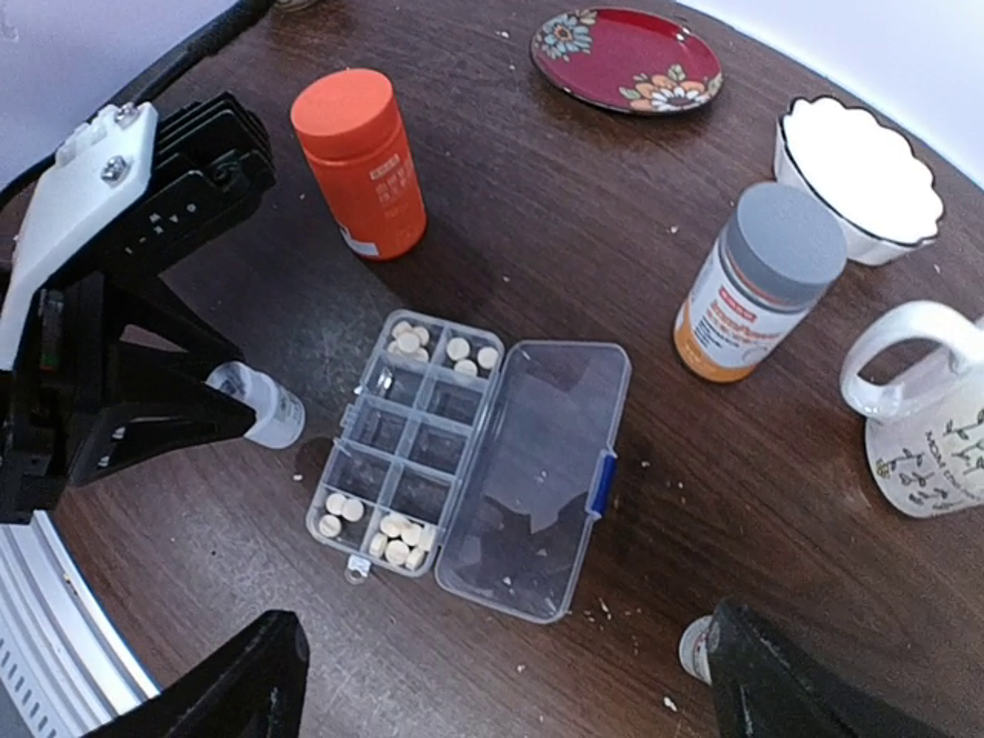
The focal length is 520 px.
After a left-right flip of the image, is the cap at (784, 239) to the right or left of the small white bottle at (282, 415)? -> Left.
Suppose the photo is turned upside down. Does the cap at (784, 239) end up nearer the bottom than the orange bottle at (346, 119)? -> No.
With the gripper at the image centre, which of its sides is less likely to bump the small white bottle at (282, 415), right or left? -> Right.
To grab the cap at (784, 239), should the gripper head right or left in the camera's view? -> Right.
